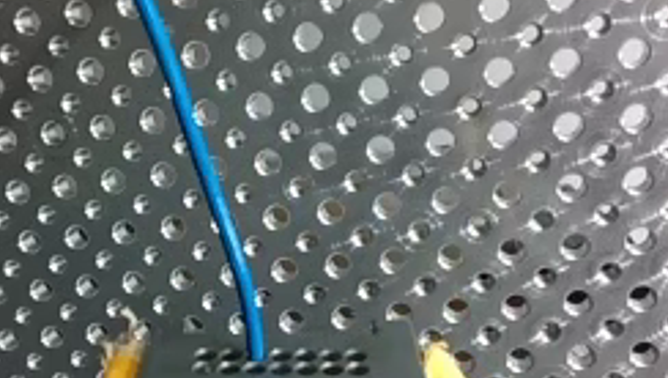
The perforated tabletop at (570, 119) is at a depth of 28 centimeters.
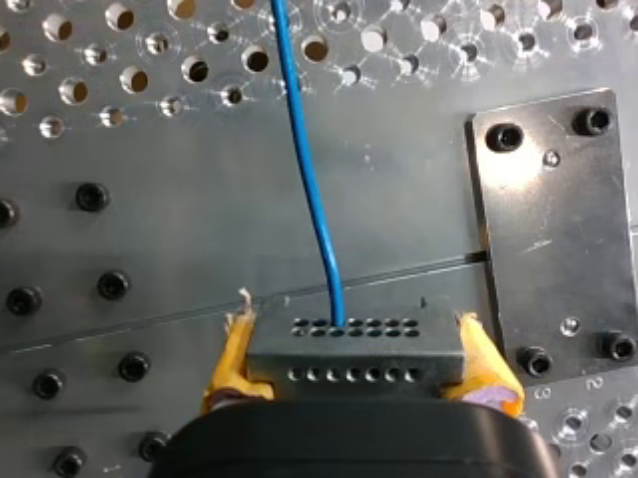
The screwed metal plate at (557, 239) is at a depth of 21 centimeters.
